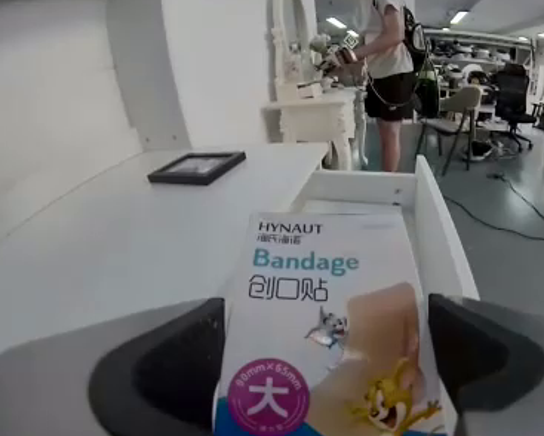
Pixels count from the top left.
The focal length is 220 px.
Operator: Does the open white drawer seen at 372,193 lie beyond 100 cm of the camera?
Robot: no
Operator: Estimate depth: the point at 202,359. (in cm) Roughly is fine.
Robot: 8 cm
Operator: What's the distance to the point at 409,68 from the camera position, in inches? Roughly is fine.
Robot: 39 in
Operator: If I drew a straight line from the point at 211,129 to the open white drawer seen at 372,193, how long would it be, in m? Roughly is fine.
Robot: 0.77 m
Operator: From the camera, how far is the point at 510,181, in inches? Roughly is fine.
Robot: 50 in
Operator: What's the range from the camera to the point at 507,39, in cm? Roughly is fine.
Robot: 163 cm
